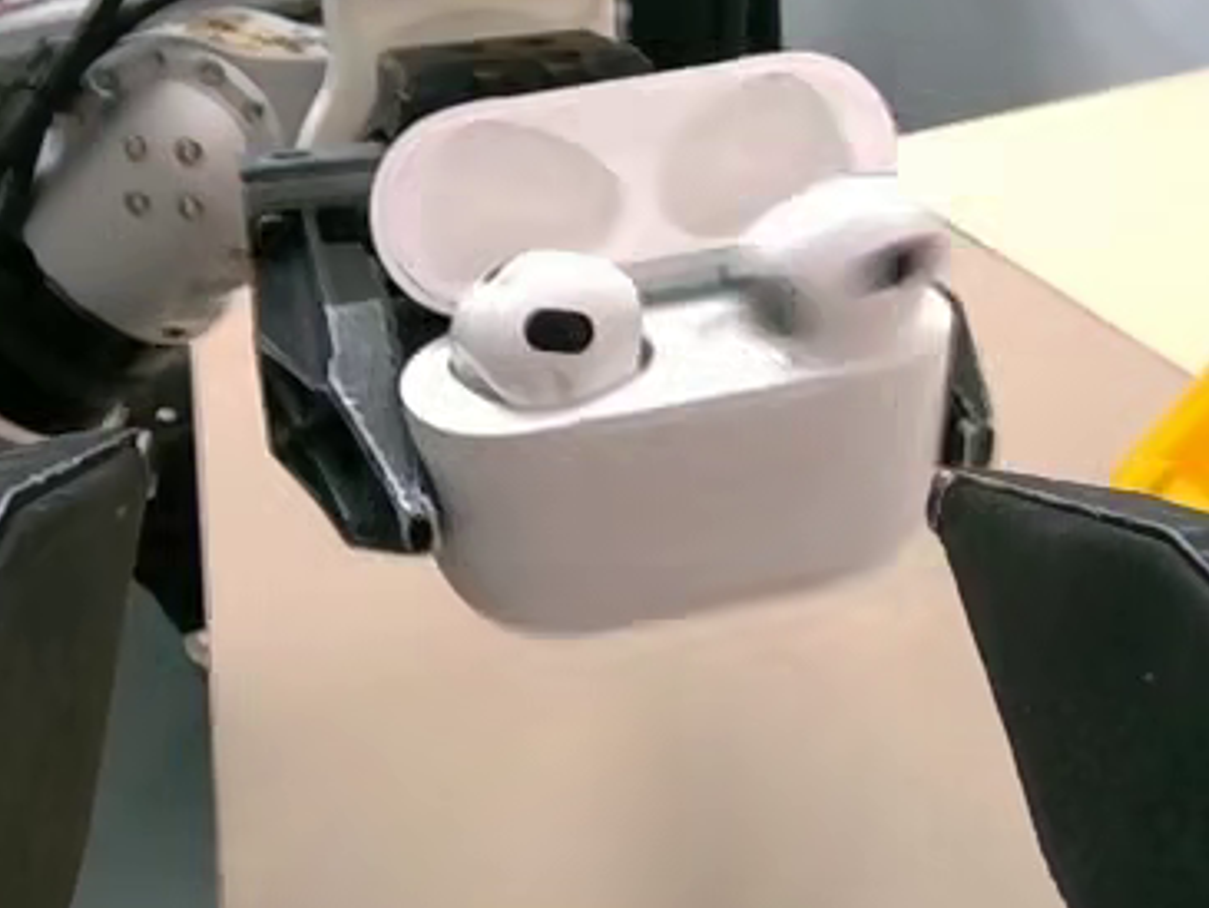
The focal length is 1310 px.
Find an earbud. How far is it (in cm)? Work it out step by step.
Location: (551, 326)
Endpoints: (452, 329), (640, 329)
Span in pixels = 640 - 452 = 188 px
Physical span ≈ 1.7 cm
Distance = focal length * physical span / span in pixels = 1310 * 1.7 / 188 = 11.8 cm
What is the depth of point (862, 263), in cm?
11.6
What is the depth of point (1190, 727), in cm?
7.2
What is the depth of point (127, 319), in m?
0.301
